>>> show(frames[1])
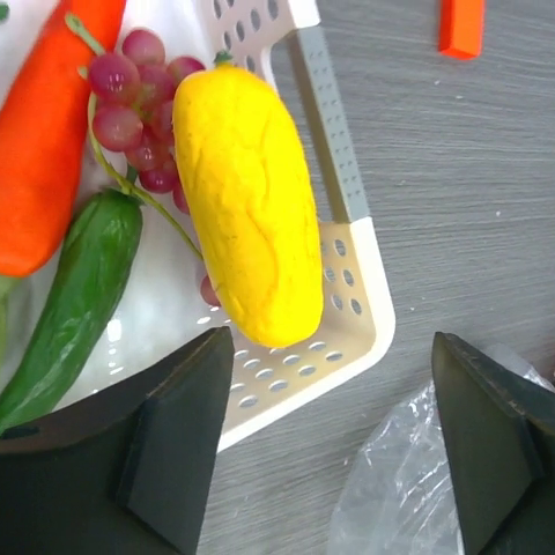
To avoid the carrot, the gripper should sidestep right.
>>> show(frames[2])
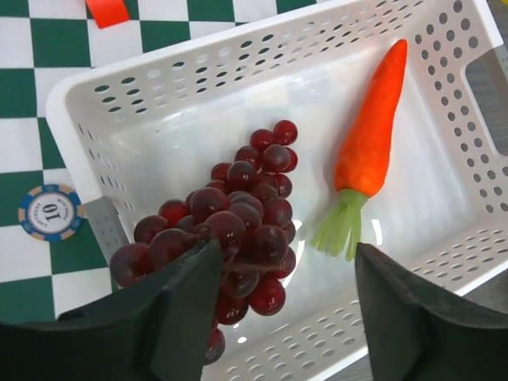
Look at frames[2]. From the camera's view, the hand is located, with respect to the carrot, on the left.
